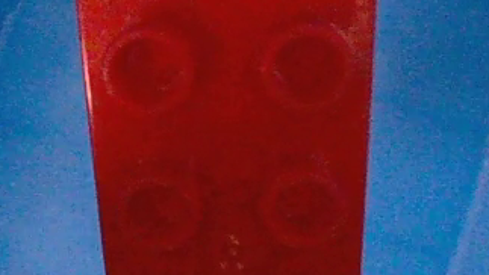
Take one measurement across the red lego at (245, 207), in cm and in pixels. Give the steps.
Actual span ≈ 3.0 cm
Edges: (100, 207), (362, 207)
Span in pixels = 362 − 100 = 262 px
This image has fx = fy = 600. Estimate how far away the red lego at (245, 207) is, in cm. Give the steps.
Depth = focal length × actual span / span in pixels = 600 × 3.0 / 262 = 6.9 cm
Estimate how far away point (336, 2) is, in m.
0.063
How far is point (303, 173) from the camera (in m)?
0.066
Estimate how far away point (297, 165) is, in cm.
6.7
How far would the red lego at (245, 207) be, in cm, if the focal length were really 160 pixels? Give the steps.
Depth = focal length × actual span / span in pixels = 160 × 3.0 / 262 = 1.8 cm
